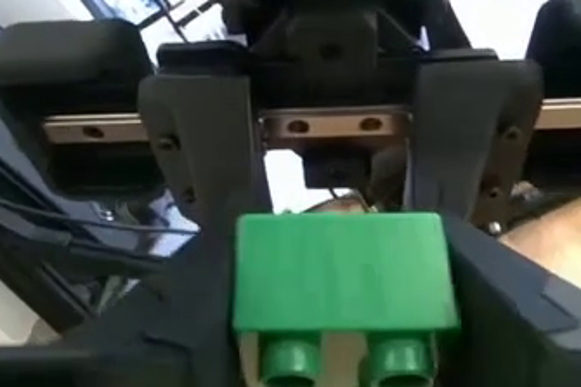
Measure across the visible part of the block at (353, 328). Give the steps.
True span ≈ 2.9 cm
Opposite edges: (235, 328), (456, 328)
Apparent span = 456 - 235 = 221 px
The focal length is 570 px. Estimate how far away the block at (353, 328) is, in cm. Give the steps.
Depth = focal length × true span / apparent span = 570 × 2.9 / 221 = 7.5 cm
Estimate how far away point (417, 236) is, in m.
0.082
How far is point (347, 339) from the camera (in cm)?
7.4
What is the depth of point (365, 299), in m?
0.075
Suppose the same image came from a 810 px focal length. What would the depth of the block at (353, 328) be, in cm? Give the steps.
Depth = focal length × true span / apparent span = 810 × 2.9 / 221 = 10.6 cm
